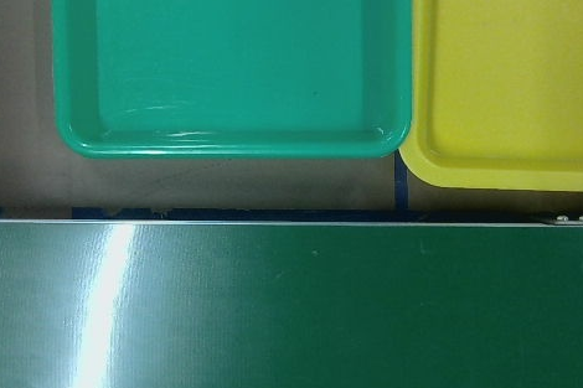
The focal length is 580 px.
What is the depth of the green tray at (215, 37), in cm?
40.1
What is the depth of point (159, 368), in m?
0.37
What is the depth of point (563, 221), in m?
0.38
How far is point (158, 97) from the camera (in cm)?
42.2
